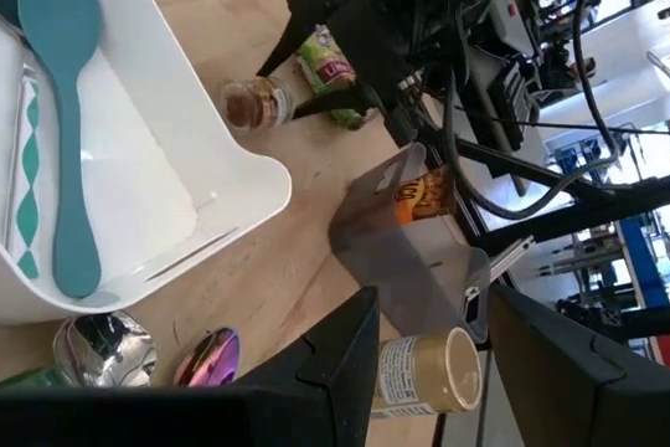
Sideways adjustment for the teal spoon @ column 62, row 148 in centimeters? Return JSON. Positive means right.
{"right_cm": -18.0}
Up or down in the image to point at the teal spoon @ column 62, row 148? Return JSON.
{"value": "up"}
how much further does the gripper need to advance to be level with the teal spoon @ column 62, row 148
(Unit: centimeters) Return JSON.
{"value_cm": 10.8}
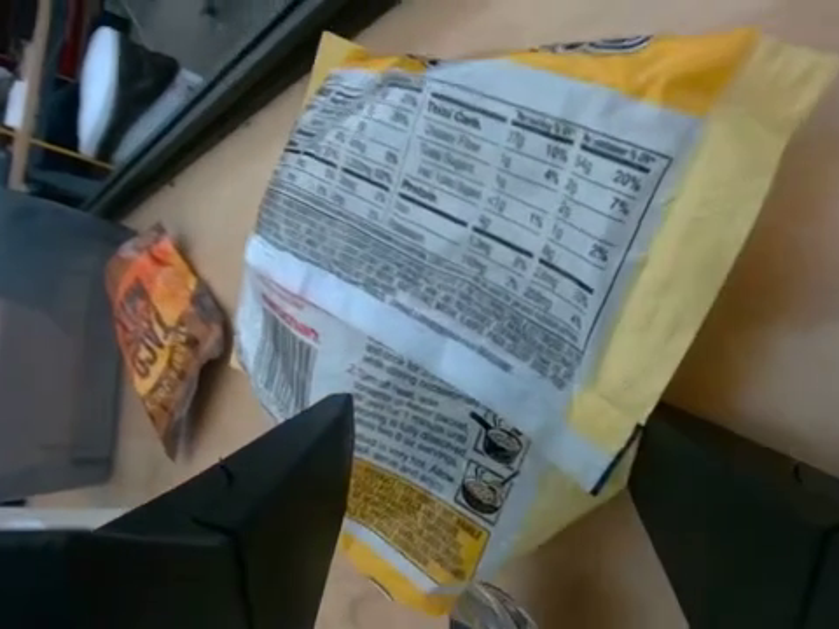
Up or down in the image to point at the food packet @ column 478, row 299? Return JSON.
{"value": "up"}
